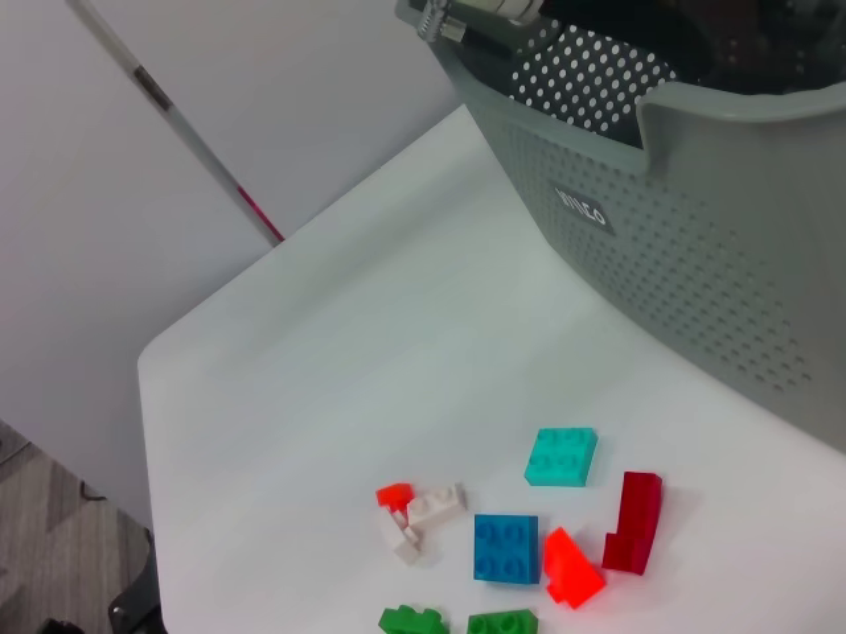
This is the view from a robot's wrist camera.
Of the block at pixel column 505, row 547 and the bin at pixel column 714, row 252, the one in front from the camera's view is the bin.
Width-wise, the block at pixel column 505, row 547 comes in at three centimetres.
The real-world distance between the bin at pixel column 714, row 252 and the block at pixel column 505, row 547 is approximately seventeen centimetres.
